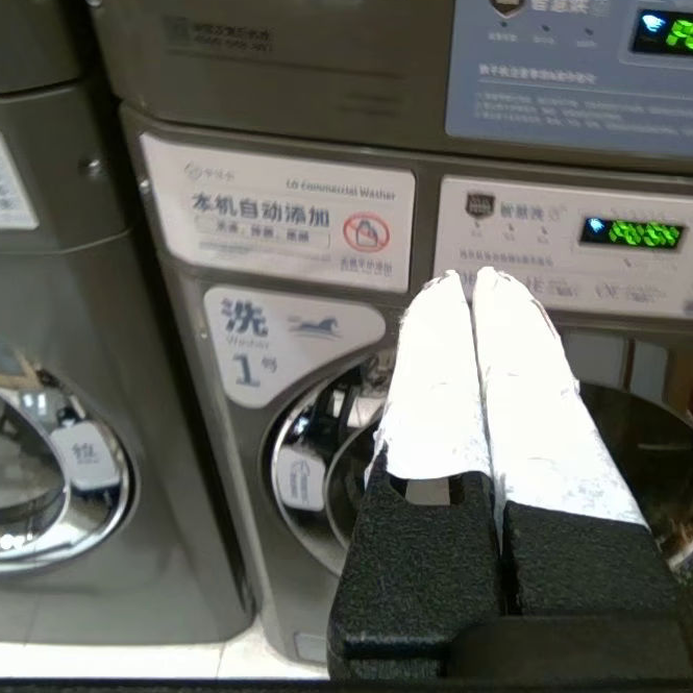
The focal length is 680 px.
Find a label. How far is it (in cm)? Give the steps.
Position in the image: (282, 217)
Opposite edges: (155, 198), (409, 234)
Apparent size = √((409 - 155)² + (234 - 198)²) = 257 px
Real size ≈ 18.8 cm
Distance = focal length · real size / apparent size = 680 · 18.8 / 257 = 49.7 cm
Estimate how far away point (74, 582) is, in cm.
96.2
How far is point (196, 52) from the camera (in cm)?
40.6
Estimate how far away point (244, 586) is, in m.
1.08
